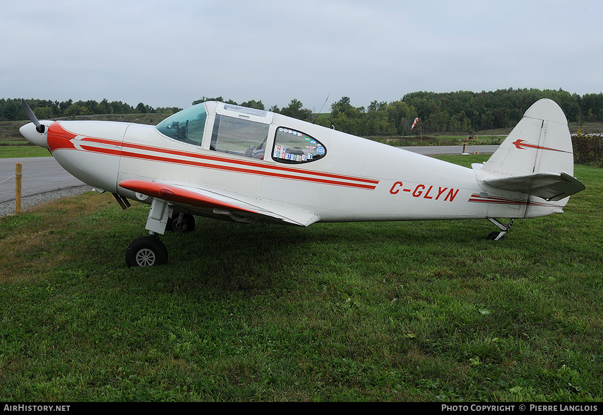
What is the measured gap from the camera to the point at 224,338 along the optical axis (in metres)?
3.52

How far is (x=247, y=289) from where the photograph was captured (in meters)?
4.63

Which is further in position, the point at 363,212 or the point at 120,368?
the point at 363,212

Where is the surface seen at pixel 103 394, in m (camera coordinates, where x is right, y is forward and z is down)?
(-1.46, 2.72, 1.38)

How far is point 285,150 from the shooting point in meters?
5.59

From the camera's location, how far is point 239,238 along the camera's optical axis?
679 cm

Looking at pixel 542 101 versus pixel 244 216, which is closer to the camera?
pixel 244 216

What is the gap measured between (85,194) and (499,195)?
1100 centimetres

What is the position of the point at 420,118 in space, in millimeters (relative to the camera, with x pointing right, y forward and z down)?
(16284, 50500, -12143)

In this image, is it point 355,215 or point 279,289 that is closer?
point 279,289

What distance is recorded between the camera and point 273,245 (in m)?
6.45

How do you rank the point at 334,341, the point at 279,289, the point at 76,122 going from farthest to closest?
the point at 76,122, the point at 279,289, the point at 334,341

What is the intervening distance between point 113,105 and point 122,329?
47.4 metres

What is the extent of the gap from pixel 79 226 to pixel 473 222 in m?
8.46

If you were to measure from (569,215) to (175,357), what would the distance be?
922cm

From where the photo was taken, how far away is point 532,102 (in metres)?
56.9

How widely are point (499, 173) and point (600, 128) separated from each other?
5743cm

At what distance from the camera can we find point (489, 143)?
1486 inches

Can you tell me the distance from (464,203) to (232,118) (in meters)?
4.09

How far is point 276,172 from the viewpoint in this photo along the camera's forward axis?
18.2ft

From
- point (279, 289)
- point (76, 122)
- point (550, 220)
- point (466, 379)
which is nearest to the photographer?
point (466, 379)

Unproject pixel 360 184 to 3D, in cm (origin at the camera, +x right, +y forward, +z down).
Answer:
(95, 592, -37)

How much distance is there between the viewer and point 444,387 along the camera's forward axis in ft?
9.36
